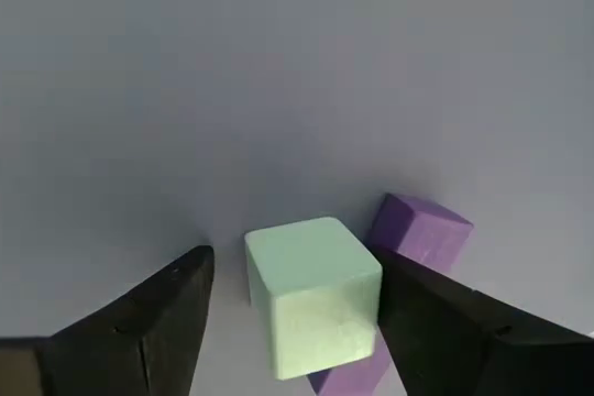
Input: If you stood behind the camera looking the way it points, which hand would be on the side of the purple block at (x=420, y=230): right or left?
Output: right
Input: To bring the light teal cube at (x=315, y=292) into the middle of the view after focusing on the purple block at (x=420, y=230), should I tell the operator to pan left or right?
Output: left
